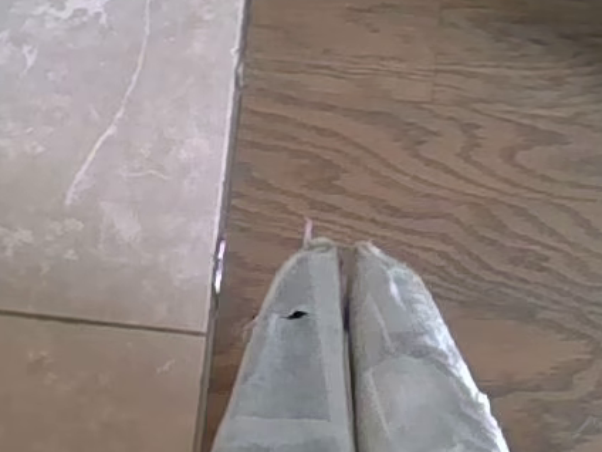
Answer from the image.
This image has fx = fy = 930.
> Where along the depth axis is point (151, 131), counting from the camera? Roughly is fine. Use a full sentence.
Looking through the camera, point (151, 131) is about 61 cm away.
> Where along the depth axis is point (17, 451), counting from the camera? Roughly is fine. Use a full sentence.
Looking through the camera, point (17, 451) is about 57 cm away.
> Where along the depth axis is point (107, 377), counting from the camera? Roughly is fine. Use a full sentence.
Looking through the camera, point (107, 377) is about 58 cm away.
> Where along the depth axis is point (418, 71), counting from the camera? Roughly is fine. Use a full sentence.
Looking through the camera, point (418, 71) is about 63 cm away.
